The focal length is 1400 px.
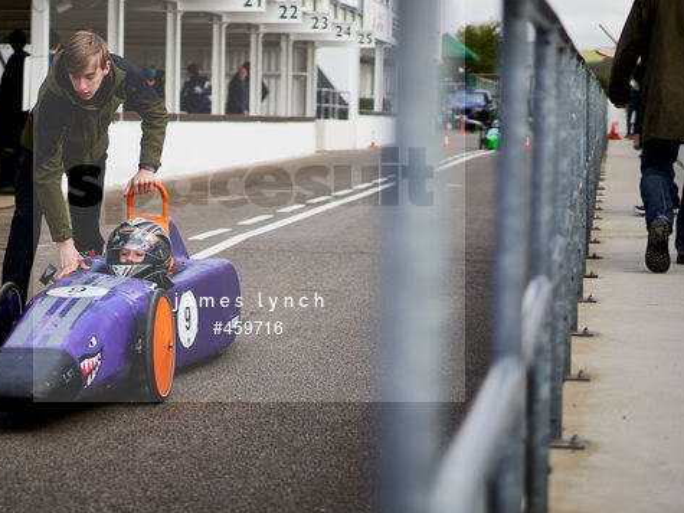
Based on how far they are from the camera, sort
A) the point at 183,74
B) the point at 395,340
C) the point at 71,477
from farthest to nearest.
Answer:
the point at 183,74
the point at 71,477
the point at 395,340

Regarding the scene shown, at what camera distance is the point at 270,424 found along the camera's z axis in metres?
5.44

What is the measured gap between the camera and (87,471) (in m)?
4.70

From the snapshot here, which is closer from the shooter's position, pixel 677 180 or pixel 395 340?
pixel 395 340

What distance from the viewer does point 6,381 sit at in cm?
503

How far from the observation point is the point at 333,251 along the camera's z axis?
1177cm

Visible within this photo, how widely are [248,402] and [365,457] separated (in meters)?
1.00

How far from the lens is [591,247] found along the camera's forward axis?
10.9 meters

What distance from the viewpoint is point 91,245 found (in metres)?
6.14

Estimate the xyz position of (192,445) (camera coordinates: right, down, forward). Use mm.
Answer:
(-541, 682, 5071)

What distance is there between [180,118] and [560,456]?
69.6 ft

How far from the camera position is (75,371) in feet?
16.5

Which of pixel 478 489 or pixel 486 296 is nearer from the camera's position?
pixel 478 489

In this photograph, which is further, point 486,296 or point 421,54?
point 486,296

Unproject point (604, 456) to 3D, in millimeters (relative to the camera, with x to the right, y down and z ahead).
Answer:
(825, 628, 4531)

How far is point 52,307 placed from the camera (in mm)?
5140

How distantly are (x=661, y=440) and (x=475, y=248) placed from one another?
712 centimetres

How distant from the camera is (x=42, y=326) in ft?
16.5

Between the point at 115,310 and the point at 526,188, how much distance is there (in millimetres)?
2703

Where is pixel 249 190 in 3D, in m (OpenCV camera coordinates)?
(-1.45, -1.03, 21.96)

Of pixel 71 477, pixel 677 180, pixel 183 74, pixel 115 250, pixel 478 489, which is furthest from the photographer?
pixel 183 74

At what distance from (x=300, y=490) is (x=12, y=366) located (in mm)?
1239

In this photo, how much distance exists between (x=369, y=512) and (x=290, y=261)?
22.1 feet
